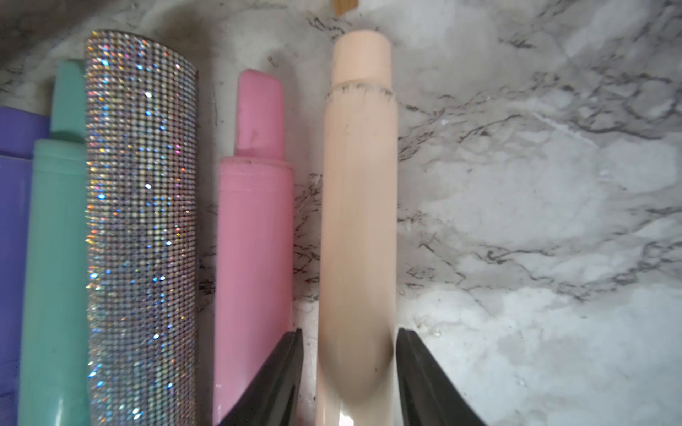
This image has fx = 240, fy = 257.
### What's the distance to the point at x=272, y=145 from the camera position, in mm? Digits only.
105

### In this picture, how far from the camera is the point at x=613, y=48, in mm? Digits only.
107

### Which is the more distant of the point at x=261, y=42 and the point at x=365, y=97?
point at x=261, y=42

### Guess how far the point at x=125, y=167 is from the lens. Use mm. Digits only.
95

### Tell me the distance from the viewpoint to the point at x=251, y=287. Use mm. Digits only.
103

